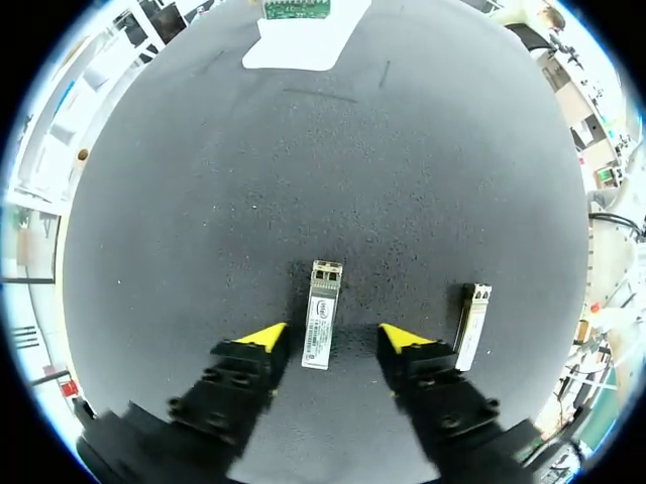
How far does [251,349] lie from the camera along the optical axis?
3.01 inches

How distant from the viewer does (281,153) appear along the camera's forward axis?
114 millimetres

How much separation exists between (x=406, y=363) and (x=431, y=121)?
0.150m

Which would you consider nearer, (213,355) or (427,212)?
(213,355)

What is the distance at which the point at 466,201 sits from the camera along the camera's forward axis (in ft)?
0.380

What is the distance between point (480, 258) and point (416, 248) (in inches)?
1.95

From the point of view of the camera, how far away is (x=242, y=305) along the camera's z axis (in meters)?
0.106

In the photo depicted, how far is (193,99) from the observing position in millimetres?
118

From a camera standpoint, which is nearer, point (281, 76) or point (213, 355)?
point (213, 355)

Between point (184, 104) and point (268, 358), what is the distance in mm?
201

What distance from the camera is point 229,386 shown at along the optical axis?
0.056m

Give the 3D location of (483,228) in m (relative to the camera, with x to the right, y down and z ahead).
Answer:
(0.100, -0.012, 0.115)

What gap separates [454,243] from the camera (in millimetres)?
113

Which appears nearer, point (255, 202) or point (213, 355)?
point (213, 355)

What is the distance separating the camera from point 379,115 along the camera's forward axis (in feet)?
0.391

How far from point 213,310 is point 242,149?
3.87 inches

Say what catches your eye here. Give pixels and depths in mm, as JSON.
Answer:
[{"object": "small silver module", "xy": [318, 327], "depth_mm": 97}]

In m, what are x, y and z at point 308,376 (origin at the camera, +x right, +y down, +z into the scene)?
(-0.014, 0.073, 0.103)
